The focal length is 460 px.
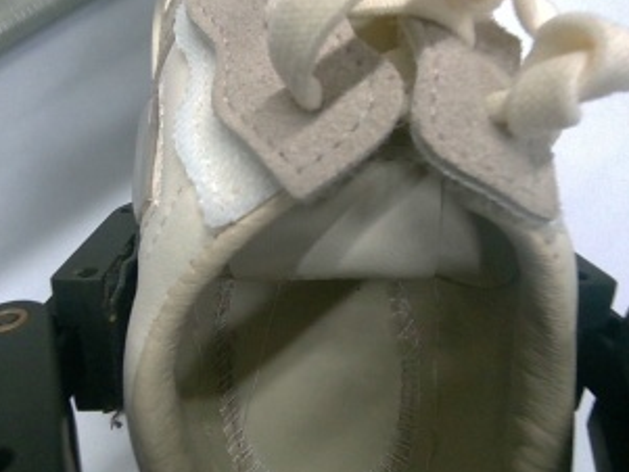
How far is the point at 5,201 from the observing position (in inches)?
5.20

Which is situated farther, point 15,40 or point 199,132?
point 15,40

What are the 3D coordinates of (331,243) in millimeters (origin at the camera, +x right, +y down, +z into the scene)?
(2, 1, 69)

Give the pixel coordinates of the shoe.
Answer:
(343, 299)

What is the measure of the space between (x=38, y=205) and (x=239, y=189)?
0.338ft

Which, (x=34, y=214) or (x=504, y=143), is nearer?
(x=504, y=143)

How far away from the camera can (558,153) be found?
0.16 meters

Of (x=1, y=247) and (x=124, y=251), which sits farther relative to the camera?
(x=1, y=247)

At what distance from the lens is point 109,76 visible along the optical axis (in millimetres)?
143

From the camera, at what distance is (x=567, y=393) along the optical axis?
0.229 ft

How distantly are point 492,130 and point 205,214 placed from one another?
4.1cm

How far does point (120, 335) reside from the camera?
73 mm

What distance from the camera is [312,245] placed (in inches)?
2.70

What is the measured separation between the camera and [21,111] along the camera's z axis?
0.451ft

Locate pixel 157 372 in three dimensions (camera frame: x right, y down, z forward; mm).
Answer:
(-23, 21, 66)

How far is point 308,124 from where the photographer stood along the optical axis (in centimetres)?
6.1

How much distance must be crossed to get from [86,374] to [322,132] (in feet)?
0.18

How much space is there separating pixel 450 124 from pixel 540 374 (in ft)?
0.13
